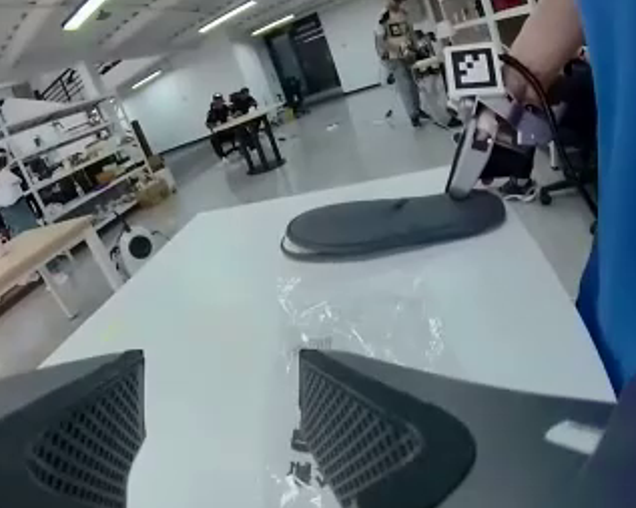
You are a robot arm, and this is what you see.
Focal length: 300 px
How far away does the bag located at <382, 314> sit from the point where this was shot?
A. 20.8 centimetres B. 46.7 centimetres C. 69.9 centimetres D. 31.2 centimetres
D
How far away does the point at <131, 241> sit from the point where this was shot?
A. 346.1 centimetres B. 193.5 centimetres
B
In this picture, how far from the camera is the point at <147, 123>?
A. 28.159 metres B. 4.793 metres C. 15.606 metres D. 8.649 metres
B
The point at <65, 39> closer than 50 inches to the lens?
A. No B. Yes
A
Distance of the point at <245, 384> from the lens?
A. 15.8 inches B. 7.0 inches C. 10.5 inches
C
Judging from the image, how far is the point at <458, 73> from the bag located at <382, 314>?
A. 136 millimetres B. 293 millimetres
B
